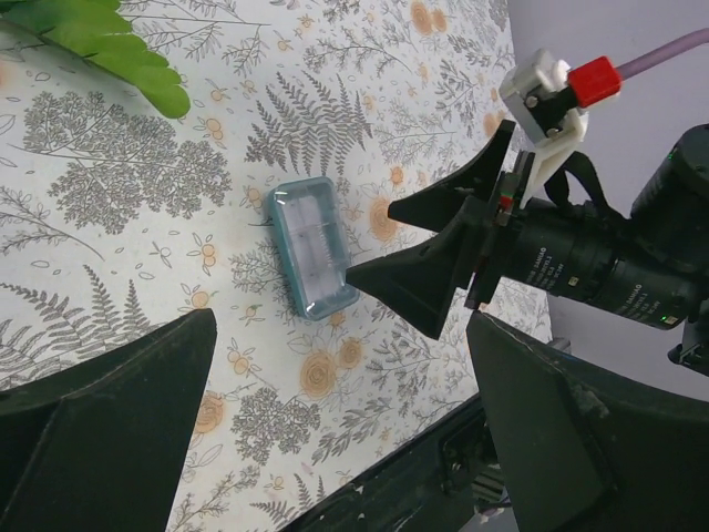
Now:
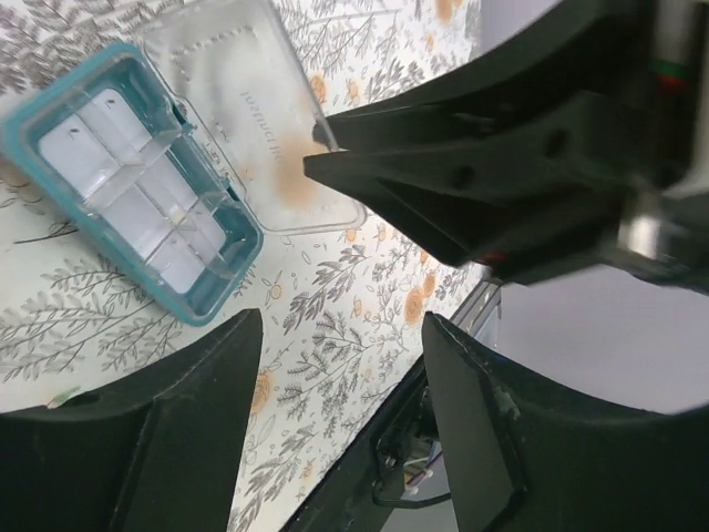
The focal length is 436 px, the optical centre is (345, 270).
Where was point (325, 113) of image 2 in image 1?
[402, 188]
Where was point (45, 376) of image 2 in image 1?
[249, 292]
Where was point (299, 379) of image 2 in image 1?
[381, 358]
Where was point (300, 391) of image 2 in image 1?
[381, 368]
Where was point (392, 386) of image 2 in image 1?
[457, 402]
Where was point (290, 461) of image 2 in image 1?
[372, 419]
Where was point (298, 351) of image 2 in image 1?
[381, 338]
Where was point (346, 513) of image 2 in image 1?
[416, 498]
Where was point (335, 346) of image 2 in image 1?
[408, 345]
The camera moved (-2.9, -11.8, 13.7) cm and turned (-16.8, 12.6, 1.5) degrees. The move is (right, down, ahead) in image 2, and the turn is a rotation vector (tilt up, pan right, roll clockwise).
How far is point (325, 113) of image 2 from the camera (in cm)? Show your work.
Same point in image 1: (402, 188)
Lens distortion: small
With the camera's turn undone = (402, 188) rotated by (16.8, -12.6, -1.5) degrees = (302, 43)
Parallax in y = 43 - 113 = -70 px
Pixels from centre = 43 - 270 = -227 px
Depth = (focal length * move down - pixels from centre * move ahead) / parallax = (436 * (-11.8) - (-227) * 13.7) / (-70) = (-5144.8 - (-3109.9)) / (-70) = -2034.9 / (-70) = 29.1 cm
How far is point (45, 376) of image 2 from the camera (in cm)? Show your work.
Same point in image 1: (249, 292)
Lens distortion: small
With the camera's turn undone = (249, 292) rotated by (16.8, -12.6, -1.5) degrees = (135, 162)
Parallax in y = 162 - 376 = -214 px
Pixels from centre = 162 - 270 = -108 px
Depth = (focal length * move down - pixels from centre * move ahead) / parallax = (436 * (-11.8) - (-108) * 13.7) / (-214) = (-5144.8 - (-1479.6)) / (-214) = -3665.2 / (-214) = 17.1 cm
